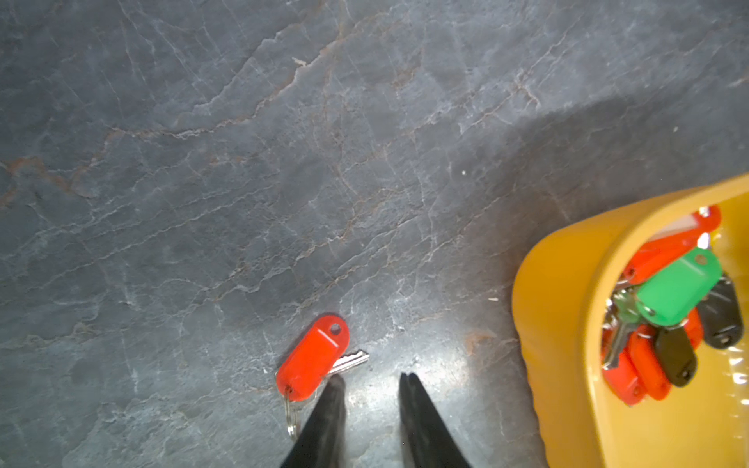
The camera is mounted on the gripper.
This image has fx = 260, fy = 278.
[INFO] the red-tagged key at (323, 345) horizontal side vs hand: Left
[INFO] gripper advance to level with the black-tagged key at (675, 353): 0.04 m
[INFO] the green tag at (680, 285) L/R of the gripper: Right
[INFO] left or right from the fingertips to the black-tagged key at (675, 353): Right
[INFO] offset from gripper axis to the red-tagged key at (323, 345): Left: 0.03 m, down: 0.03 m
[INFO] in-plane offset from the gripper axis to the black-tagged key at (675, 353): Right: 0.17 m, down: 0.04 m
